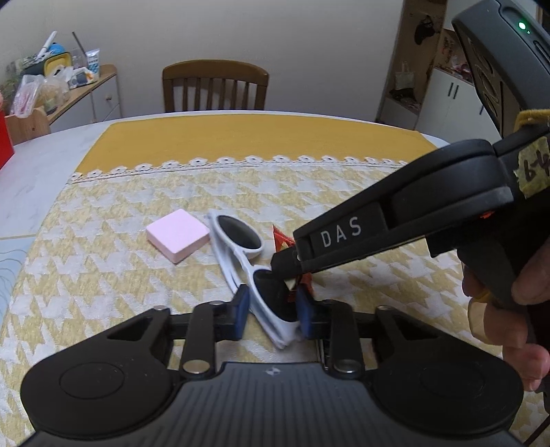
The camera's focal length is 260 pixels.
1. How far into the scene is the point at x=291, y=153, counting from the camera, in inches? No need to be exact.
About 13 in
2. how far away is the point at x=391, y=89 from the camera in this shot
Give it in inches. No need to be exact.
About 98 in
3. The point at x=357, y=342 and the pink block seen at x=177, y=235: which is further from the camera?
The pink block seen at x=177, y=235
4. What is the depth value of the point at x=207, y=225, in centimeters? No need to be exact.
About 23 cm
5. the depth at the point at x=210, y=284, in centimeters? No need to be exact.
About 18 cm
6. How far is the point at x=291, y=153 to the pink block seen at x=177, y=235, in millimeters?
About 203 mm
